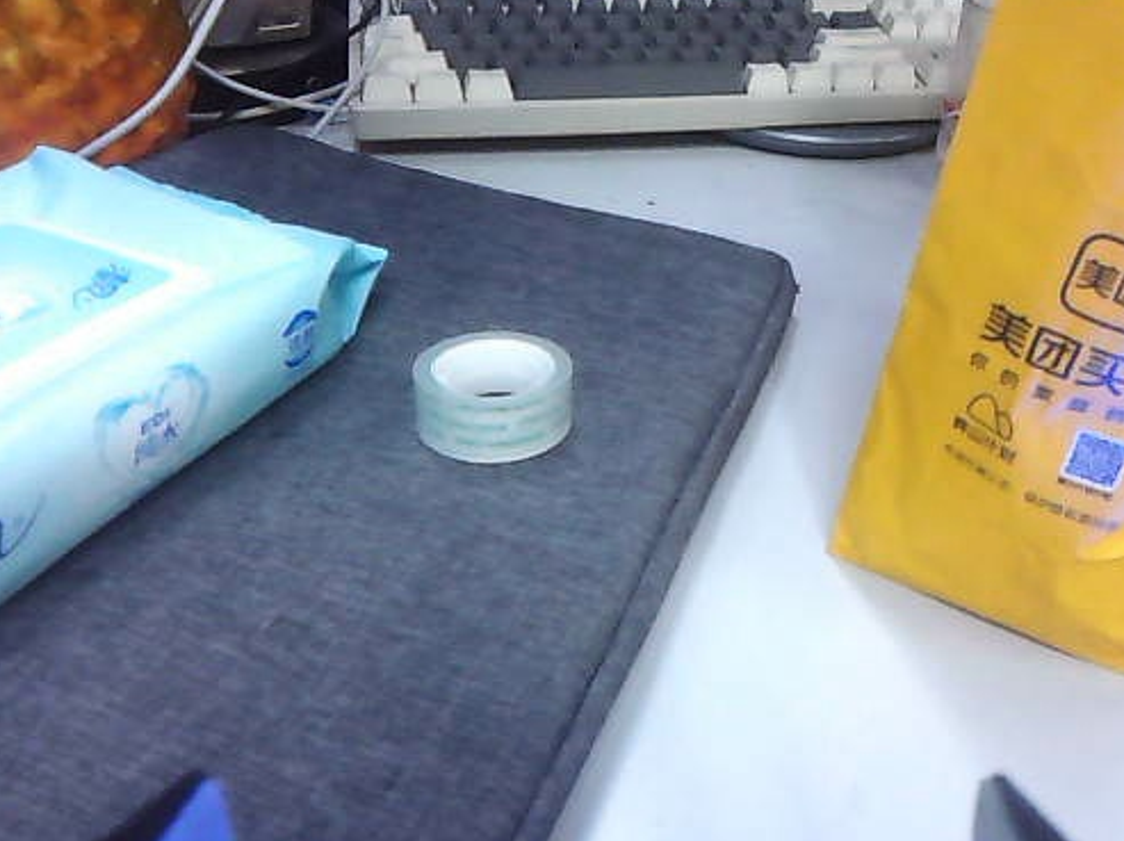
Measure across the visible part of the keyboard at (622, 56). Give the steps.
Real size ~ 31.8 cm
Endpoints: (349, 56), (945, 56)
Size in pixels = 945 - 349 = 596 px
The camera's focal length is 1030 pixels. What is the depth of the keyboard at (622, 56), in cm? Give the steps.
Depth = focal length * real size / size in pixels = 1030 * 31.8 / 596 = 55.0 cm
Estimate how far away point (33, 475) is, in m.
0.231
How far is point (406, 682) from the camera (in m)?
0.234
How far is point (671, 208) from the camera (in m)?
0.496
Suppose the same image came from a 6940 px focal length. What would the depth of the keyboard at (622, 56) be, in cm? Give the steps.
Depth = focal length * real size / size in pixels = 6940 * 31.8 / 596 = 370.3 cm
